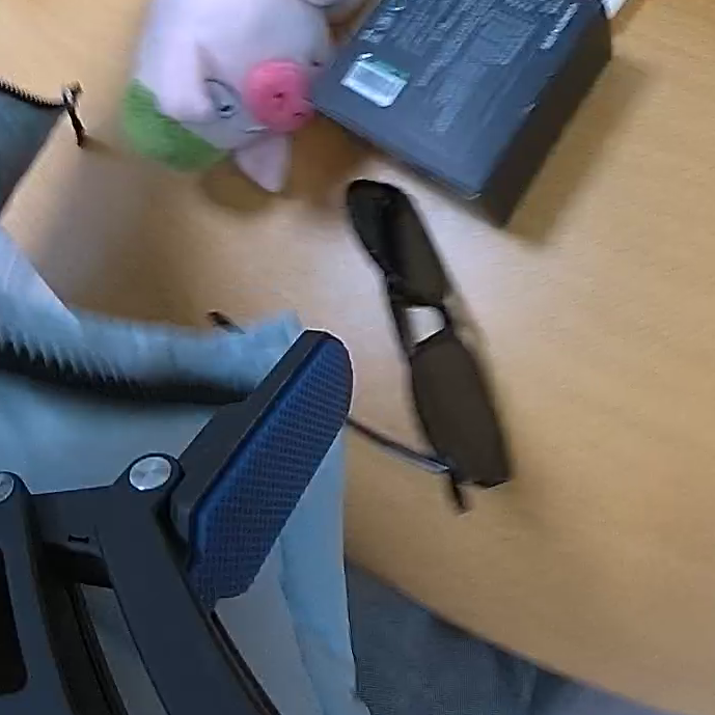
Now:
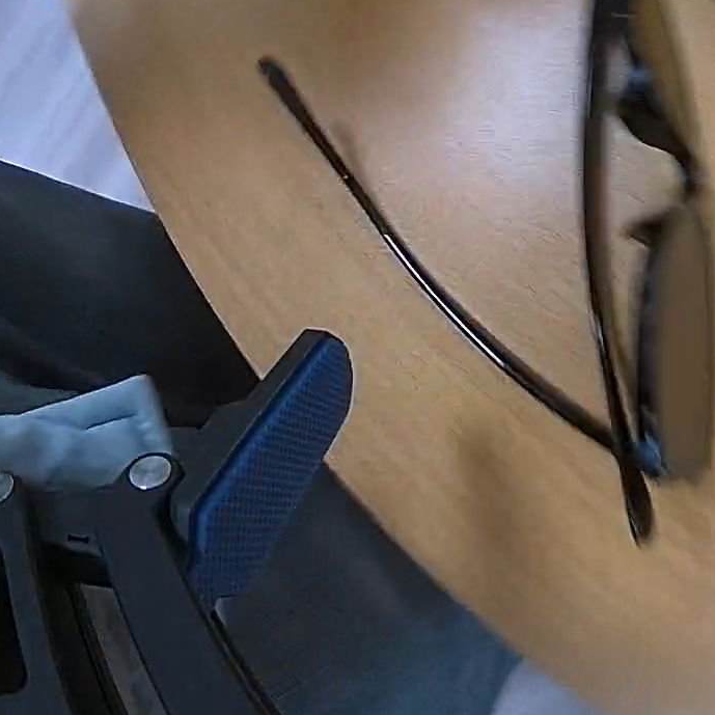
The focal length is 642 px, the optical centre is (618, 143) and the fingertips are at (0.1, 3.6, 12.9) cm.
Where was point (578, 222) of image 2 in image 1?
[398, 355]
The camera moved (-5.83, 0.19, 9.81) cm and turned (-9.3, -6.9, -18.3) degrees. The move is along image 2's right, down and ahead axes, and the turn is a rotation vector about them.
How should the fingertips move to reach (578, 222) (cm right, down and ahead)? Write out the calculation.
Match in image 1: (398, 355)
Lens distortion: too large to triangulate
Depth ≈ 14.0 cm
Right of the camera = (x - centre x) × depth / focal length = (578 - 618) × 14.0 / 642 = -0.9 cm
Down from the camera = (y - centre y) × depth / focal length = (222 - 143) × 14.0 / 642 = 1.7 cm
From the fingertips = (right, down, depth) - fingertips = (-0.9, 1.7, 14.0) - (0.1, 3.6, 12.9) = (-1.0, -1.9, 1.1) cm
Between the fingers? no
